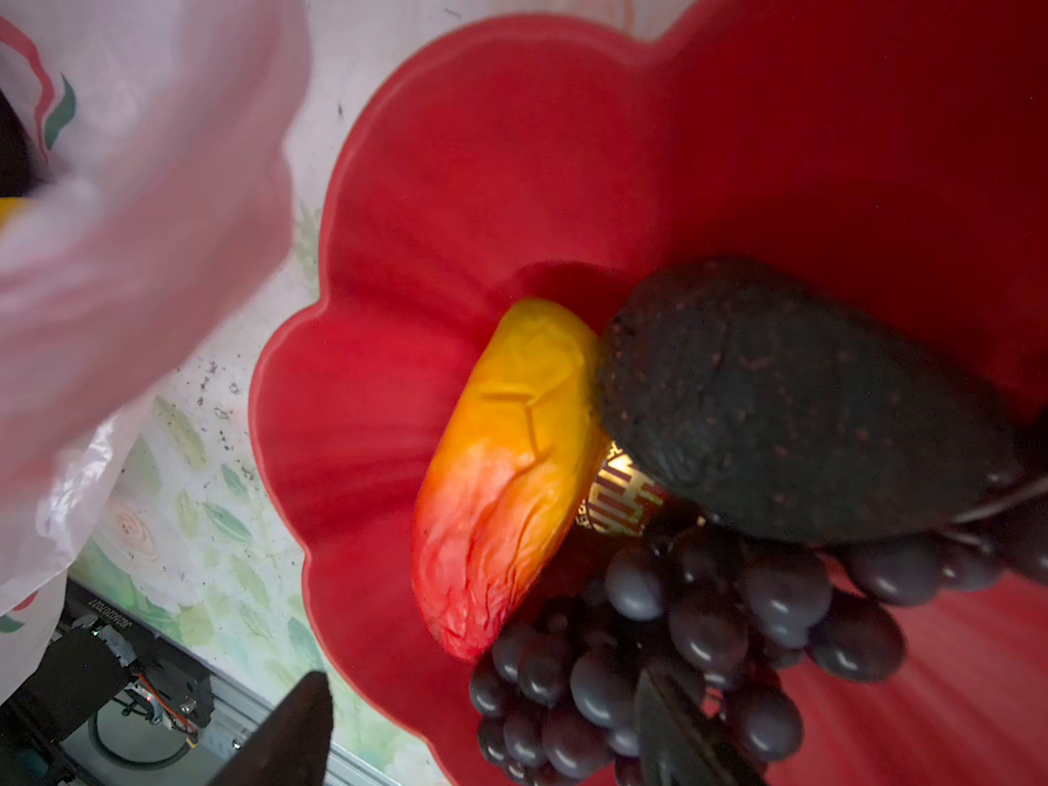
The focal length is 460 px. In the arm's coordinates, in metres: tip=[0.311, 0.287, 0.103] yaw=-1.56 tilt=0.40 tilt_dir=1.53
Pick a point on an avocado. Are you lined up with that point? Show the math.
Avocado: at (785, 406)
Going straight down, the gripper lands at: (548, 554)
Gap right in the picture ~ 0.044 m
Gap up in the picture ~ 0.055 m
Picture right, in the arm's axes = (cos(yaw), sin(yaw)) = (cos(-1.56), sin(-1.56)) = (0.011, -1.000)
Picture up, in the arm's axes = (-sin(yaw), cos(yaw)) = (1.000, 0.011)
Move = gap right * picture right + gap up * picture up = 0.044 * (0.011, -1.000) + 0.055 * (1.000, 0.011) = (0.055, -0.043) m
New position = tip + move = (0.311, 0.287) + (0.055, -0.043) = (0.366, 0.244) m
Distance to move = sqrt(0.055**2 + (-0.043)**2) = 0.070 m
Lined up (within 0.02 m)? 0.070 >= 0.02, so no
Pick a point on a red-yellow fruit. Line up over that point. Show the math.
Red-yellow fruit: at (508, 483)
Going straight down, the gripper lands at: (548, 554)
Gap right in the picture ~ -0.013 m
Gap up in the picture ~ 0.019 m
Picture right, in the arm's axes = (cos(yaw), sin(yaw)) = (cos(-1.56), sin(-1.56)) = (0.011, -1.000)
Picture up, in the arm's axes = (-sin(yaw), cos(yaw)) = (1.000, 0.011)
Move = gap right * picture right + gap up * picture up = -0.013 * (0.011, -1.000) + 0.019 * (1.000, 0.011) = (0.019, 0.013) m
New position = tip + move = (0.311, 0.287) + (0.019, 0.013) = (0.330, 0.300) m
Distance to move = sqrt(0.019**2 + 0.013**2) = 0.023 m
Lined up to begin with (within 0.02 m)? 0.023 >= 0.02, so no
